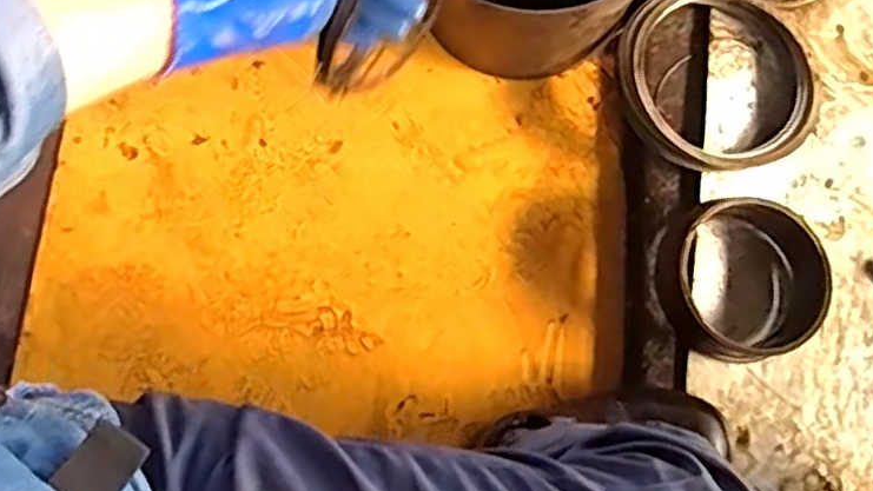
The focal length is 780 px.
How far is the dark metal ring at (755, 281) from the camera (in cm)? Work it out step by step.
Edge pixels: (655, 281), (832, 281)
Physical size ≈ 17.5 cm
Size in the image = 832 − 655 = 177 px
Distance = focal length × physical size ÷ size in the image = 780 × 17.5 ÷ 177 = 77.1 cm
